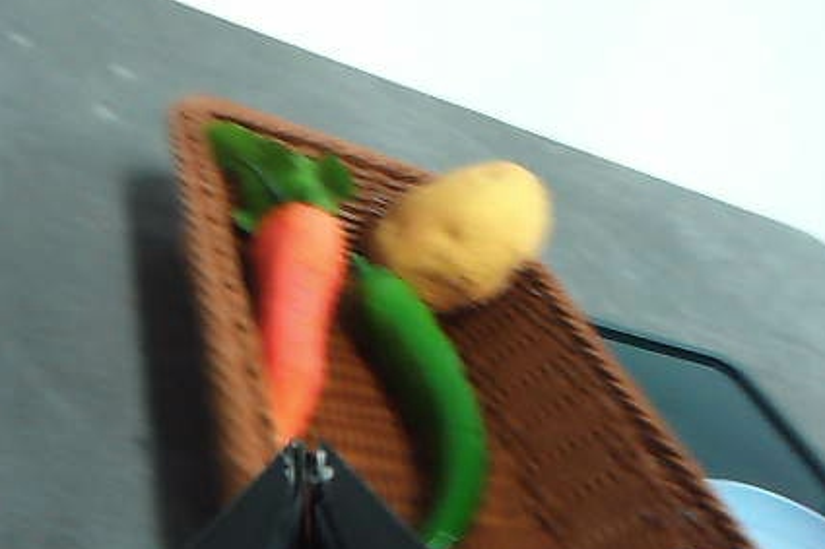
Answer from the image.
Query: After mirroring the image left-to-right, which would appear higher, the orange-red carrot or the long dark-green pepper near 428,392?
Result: The orange-red carrot
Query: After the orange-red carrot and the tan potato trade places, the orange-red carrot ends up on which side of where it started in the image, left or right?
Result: Right
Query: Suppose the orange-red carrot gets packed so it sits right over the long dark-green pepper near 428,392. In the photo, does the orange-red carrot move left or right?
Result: Right
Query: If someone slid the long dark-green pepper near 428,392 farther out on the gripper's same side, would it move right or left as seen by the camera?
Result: Right
